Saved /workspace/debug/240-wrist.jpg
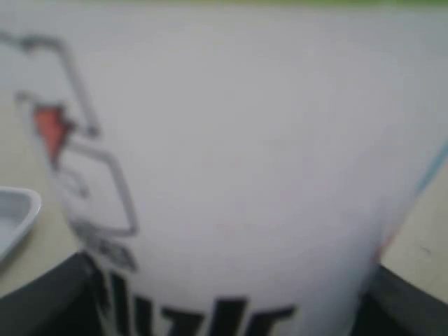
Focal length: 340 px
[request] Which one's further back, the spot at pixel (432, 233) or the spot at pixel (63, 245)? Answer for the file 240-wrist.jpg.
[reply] the spot at pixel (63, 245)
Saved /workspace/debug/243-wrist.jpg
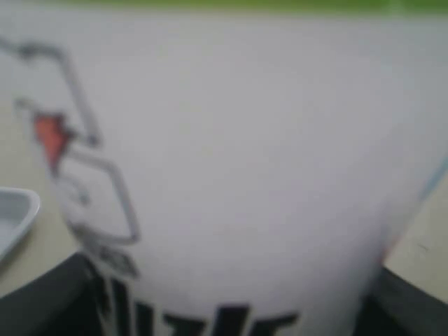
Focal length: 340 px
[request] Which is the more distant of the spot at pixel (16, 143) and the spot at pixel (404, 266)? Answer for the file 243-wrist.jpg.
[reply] the spot at pixel (16, 143)
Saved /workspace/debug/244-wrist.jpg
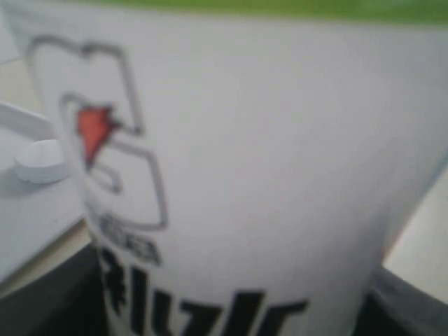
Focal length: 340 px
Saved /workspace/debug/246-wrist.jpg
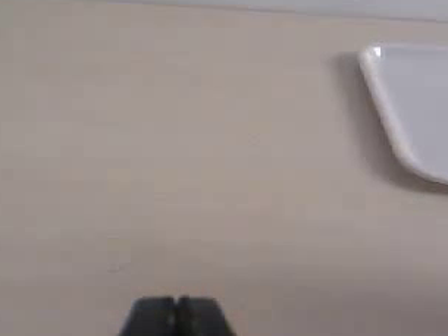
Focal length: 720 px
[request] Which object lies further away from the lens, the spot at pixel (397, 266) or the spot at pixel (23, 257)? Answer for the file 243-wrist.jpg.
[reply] the spot at pixel (23, 257)
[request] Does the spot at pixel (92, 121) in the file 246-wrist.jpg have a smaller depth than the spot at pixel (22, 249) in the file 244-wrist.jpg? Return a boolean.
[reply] false
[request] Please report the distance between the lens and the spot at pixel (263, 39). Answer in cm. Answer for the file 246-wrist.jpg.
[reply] 63.3 cm
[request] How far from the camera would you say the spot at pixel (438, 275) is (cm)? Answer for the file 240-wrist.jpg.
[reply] 15.4 cm
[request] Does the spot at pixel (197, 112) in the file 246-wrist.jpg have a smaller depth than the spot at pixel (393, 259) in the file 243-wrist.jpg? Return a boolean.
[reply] false
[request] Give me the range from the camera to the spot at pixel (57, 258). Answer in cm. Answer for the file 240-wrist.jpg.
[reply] 20.2 cm
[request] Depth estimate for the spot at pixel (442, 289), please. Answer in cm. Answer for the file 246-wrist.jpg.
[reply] 39.8 cm
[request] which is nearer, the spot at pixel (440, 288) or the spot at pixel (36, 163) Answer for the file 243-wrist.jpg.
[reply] the spot at pixel (440, 288)
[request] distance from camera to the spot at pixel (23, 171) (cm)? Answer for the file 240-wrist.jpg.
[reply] 28.3 cm
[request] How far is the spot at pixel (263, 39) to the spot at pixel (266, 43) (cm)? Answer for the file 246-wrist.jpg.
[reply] 1.0 cm
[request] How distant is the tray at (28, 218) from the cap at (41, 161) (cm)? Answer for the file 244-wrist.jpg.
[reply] 4.7 cm
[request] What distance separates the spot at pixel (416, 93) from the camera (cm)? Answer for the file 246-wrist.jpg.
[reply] 58.4 cm
